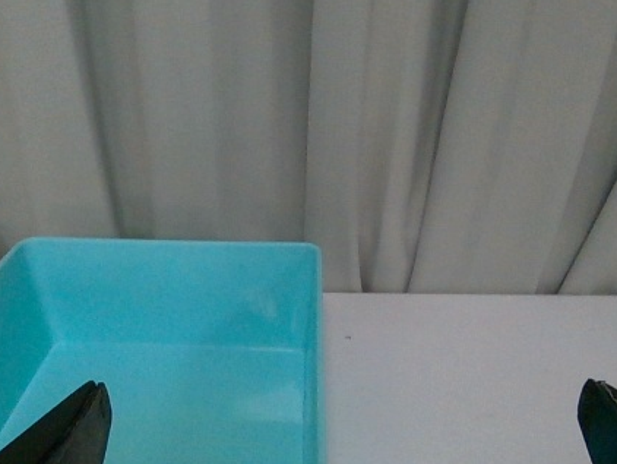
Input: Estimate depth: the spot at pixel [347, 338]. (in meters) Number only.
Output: 0.52
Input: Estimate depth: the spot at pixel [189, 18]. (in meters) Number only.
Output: 0.44
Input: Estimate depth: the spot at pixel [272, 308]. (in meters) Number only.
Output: 0.48
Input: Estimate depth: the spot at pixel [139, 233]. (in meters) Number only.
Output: 0.54
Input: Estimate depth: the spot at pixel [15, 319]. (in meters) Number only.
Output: 0.44
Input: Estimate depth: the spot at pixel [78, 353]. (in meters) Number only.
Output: 0.48
